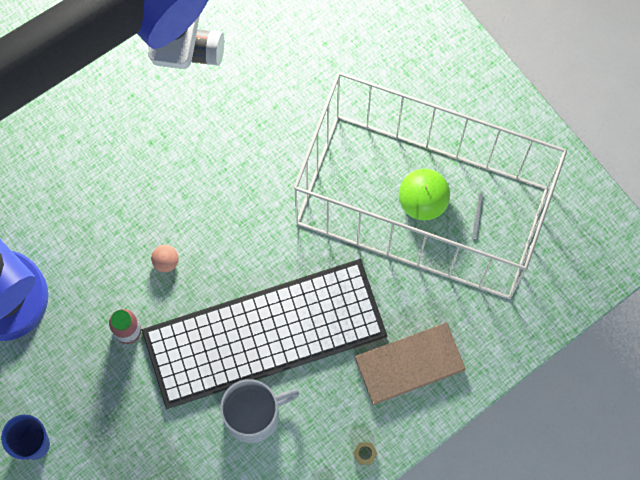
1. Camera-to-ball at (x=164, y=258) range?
2.50 metres
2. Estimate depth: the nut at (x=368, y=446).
2.46 metres
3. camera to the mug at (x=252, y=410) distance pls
2.48 metres
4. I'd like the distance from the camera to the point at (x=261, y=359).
2.49 metres
